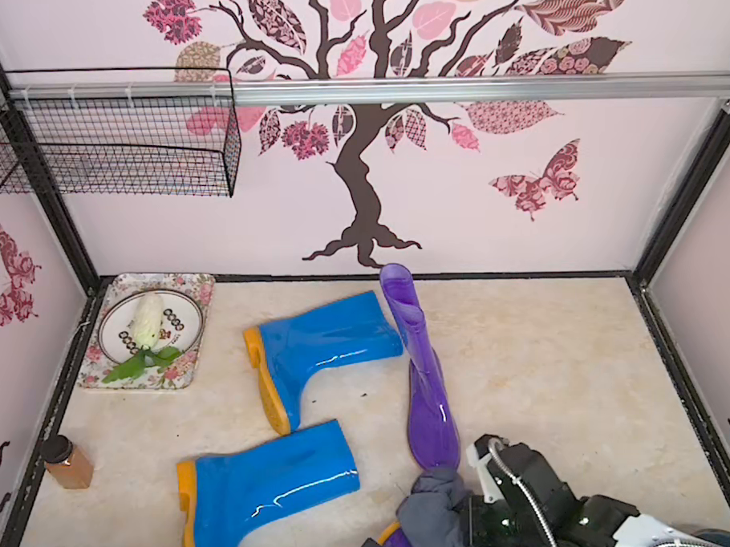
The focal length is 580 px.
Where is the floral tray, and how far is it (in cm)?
(100, 365), 108.6 cm
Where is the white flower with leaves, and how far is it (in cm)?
(148, 313), 110.8 cm
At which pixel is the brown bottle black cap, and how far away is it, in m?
(70, 466), 0.876 m
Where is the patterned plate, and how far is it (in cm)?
(181, 322), 114.3 cm
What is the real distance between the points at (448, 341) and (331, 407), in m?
0.27
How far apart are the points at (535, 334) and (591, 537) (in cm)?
58.5
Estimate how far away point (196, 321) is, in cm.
112.6
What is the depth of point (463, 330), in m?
1.14
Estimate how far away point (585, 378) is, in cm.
106.7
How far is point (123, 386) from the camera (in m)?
1.05
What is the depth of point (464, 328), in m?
1.15
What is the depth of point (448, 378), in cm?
106.1
